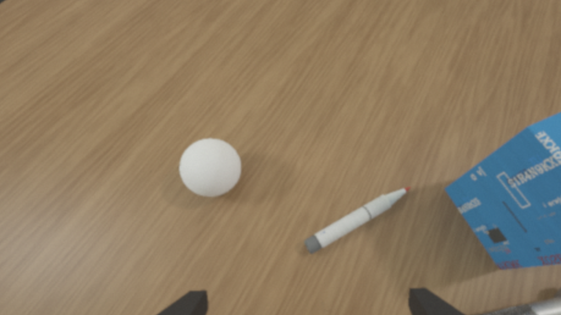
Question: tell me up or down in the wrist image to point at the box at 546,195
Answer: up

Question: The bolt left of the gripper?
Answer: no

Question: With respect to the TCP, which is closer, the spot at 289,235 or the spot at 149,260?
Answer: the spot at 289,235

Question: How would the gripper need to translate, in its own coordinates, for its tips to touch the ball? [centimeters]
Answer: left: 6.0 centimetres, then up: 1.8 centimetres, then forward: 9.0 centimetres

